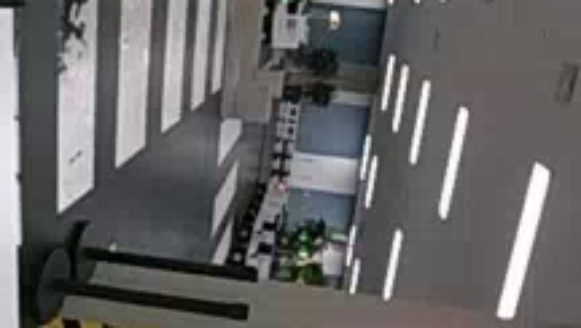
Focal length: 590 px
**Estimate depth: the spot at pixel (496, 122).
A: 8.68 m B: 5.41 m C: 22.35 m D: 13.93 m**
B

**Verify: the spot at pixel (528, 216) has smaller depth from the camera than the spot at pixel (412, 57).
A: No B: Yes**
B

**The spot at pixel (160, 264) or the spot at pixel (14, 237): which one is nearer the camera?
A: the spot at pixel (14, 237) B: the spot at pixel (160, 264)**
A

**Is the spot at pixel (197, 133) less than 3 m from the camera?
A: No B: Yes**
A

